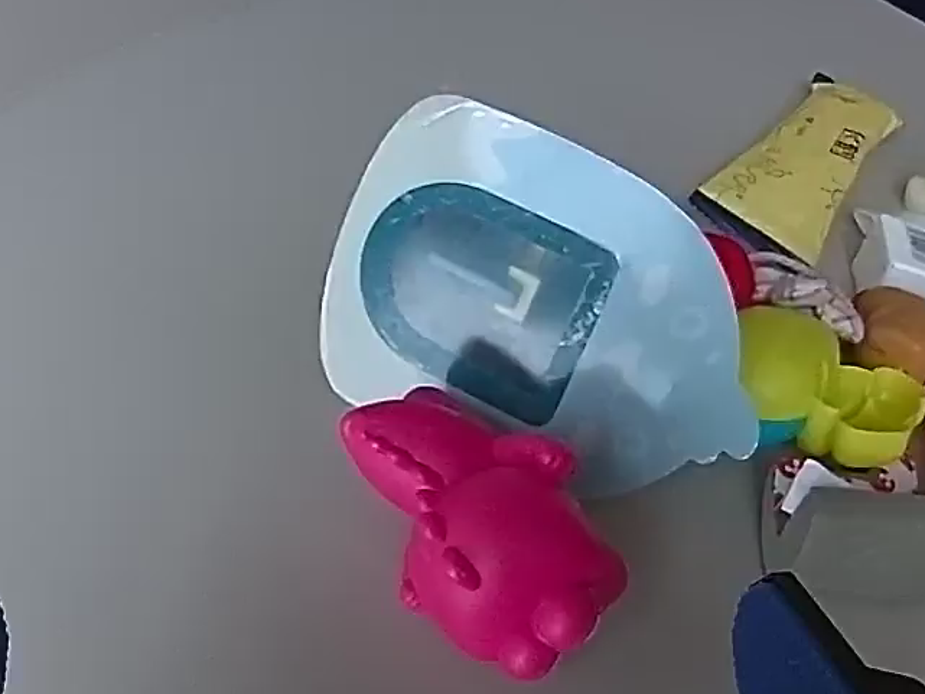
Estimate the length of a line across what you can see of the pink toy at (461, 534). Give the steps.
Physical size ≈ 3.4 cm
Opposite edges: (404, 562), (563, 487)
Size in the image = √((563 − 404)² + (562 − 487)²) = 176 px
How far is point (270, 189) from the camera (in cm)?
27.9
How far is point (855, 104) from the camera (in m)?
0.324
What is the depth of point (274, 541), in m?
0.193
